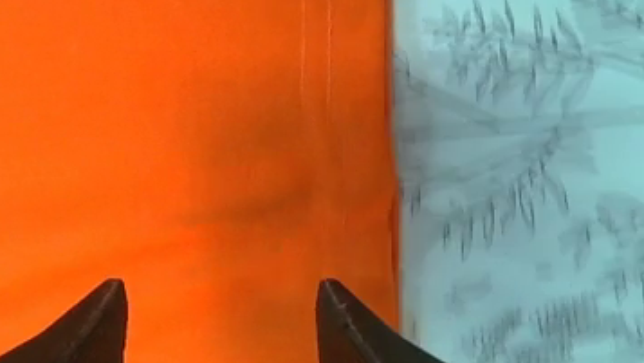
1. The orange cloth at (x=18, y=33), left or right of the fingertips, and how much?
About 5.4 centimeters to the left, I think.
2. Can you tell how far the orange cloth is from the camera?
The camera is 18.7 centimeters from the orange cloth.
